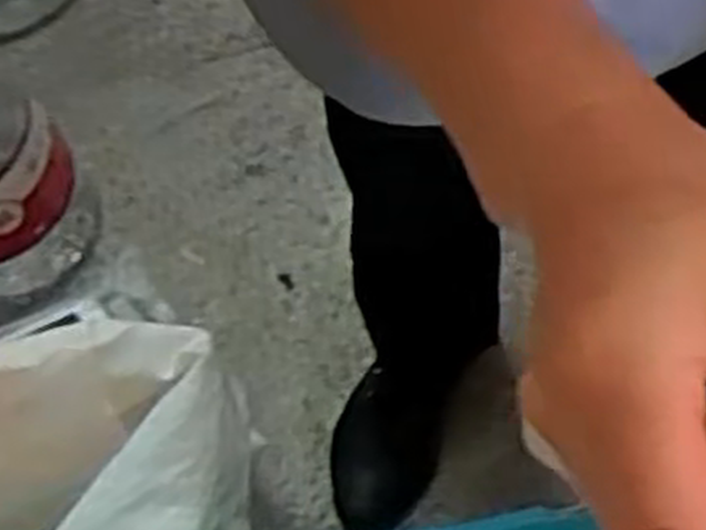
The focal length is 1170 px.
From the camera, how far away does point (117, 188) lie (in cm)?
120.5

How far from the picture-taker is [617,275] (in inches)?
8.90

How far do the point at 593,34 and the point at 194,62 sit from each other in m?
1.019

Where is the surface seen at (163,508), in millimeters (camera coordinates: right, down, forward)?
(-105, 139, 679)

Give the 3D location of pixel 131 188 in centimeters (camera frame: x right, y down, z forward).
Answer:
(-21.1, -7.2, 120.6)

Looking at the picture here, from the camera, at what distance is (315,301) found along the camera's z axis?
3.738ft

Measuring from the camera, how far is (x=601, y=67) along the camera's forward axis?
0.905 ft

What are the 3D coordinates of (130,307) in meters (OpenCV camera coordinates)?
(-0.178, 0.037, 0.996)

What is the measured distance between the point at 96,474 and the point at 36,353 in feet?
0.266

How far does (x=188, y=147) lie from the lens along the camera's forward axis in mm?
1214

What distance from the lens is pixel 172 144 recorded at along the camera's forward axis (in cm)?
121.7

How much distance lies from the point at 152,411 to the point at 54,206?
1.487ft

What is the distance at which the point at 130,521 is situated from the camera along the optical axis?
67.7cm

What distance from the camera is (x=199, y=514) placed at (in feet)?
2.267

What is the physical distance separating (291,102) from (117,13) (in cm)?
20.4

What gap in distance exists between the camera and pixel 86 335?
0.693 metres
